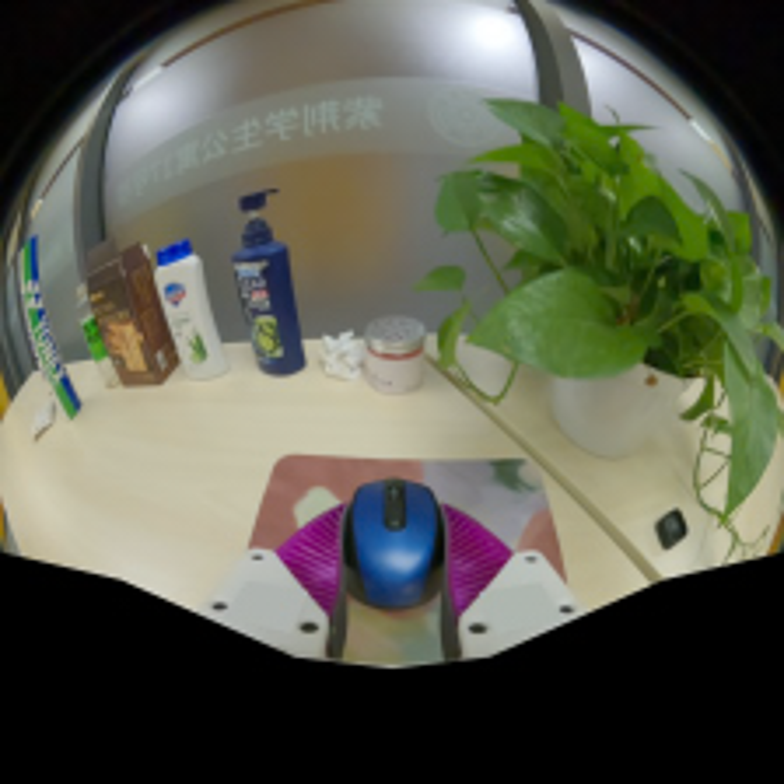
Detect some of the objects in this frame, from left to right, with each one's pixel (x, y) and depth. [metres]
white bottle: [180, 278]; 0.294 m
small white object: [260, 600]; 0.069 m
dark blue pump bottle: [264, 285]; 0.309 m
crumpled white tissue: [344, 355]; 0.387 m
pink jar: [397, 348]; 0.328 m
mouse pad: [505, 498]; 0.248 m
small white object: [526, 600]; 0.069 m

